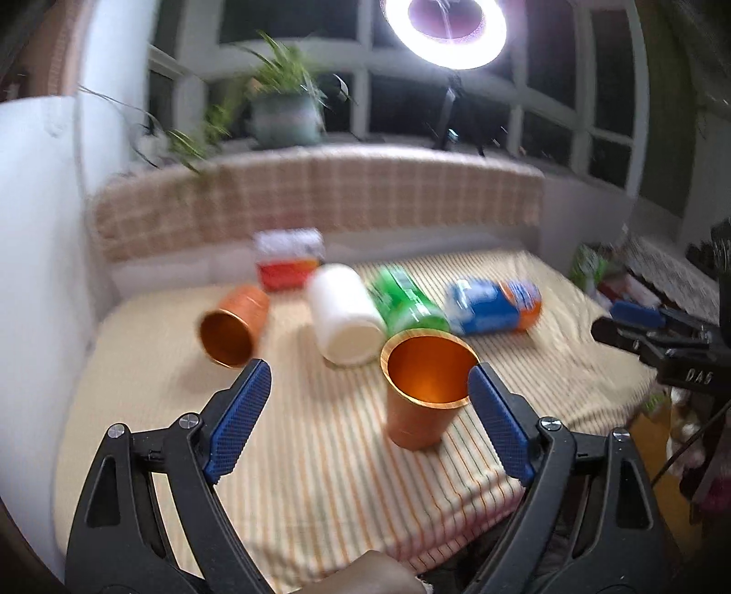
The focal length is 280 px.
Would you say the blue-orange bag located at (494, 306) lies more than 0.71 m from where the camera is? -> no
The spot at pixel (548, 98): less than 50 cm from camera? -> no
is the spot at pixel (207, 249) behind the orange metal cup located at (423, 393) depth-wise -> yes
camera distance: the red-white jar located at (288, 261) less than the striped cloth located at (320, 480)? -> no
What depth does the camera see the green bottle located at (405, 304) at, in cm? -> Around 29.1 cm.
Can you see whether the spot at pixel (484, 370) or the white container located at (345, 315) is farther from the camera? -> It would be the white container located at (345, 315).
